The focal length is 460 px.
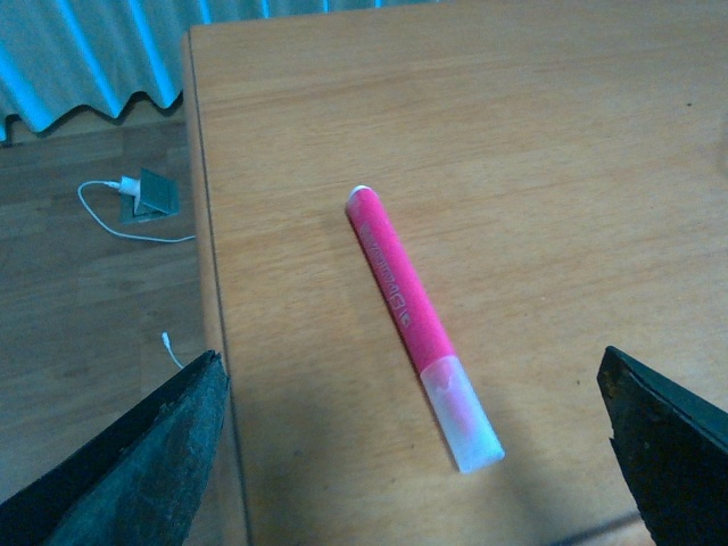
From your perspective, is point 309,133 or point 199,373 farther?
point 309,133

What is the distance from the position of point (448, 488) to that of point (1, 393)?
0.831m

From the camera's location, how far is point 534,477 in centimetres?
14.9

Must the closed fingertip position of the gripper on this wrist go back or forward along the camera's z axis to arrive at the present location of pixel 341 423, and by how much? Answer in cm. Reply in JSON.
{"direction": "forward", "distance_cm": 5.7}

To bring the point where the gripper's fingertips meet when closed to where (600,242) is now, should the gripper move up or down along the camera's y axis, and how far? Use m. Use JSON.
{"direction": "up", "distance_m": 0.036}

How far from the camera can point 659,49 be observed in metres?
0.351

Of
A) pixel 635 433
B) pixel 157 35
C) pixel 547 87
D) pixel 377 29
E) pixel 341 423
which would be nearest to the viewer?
pixel 635 433

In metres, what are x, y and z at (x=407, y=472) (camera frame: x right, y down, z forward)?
(0.014, 0.064, 0.149)

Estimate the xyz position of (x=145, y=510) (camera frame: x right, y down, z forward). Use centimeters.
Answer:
(-3.6, 3.8, 7.4)

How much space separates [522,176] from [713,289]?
103mm

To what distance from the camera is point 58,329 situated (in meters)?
0.781

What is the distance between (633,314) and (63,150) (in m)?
1.221

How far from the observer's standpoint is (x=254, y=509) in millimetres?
142

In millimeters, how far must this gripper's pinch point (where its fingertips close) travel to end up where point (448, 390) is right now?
59

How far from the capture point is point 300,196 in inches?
9.19

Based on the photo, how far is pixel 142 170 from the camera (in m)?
0.981

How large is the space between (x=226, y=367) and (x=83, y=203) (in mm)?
966

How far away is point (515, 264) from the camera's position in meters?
0.205

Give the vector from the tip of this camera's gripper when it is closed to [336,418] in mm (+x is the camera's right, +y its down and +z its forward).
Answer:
(-20, 30, 59)

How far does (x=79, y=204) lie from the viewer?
95.2cm

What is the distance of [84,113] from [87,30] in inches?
9.16

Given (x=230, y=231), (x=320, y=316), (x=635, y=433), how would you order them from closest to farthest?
(x=635, y=433) < (x=320, y=316) < (x=230, y=231)

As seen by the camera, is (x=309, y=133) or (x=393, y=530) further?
(x=309, y=133)

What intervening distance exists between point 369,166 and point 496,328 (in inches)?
4.58

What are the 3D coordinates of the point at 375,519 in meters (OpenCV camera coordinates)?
(0.004, 0.074, 0.140)

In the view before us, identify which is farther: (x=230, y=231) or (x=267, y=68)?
(x=267, y=68)

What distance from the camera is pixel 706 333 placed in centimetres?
18.5
